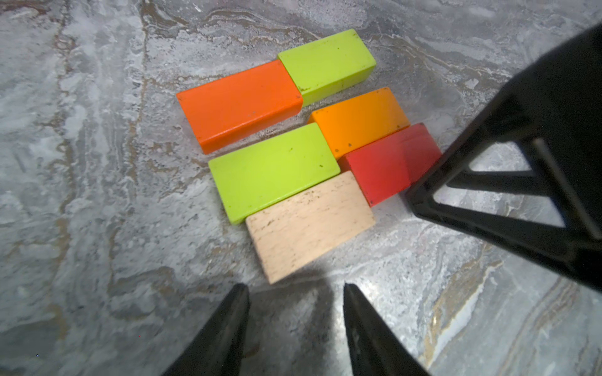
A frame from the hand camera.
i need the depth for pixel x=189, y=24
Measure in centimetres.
Close to 12.2 centimetres.
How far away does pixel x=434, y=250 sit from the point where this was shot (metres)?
Somewhere near 0.116 metres.
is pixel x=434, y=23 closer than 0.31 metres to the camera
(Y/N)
Y
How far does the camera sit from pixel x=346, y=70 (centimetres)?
About 12.3 centimetres from the camera.
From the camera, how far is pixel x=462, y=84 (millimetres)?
156 millimetres or so.
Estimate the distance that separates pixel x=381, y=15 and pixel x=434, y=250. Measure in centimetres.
They're about 15.7 centimetres apart.
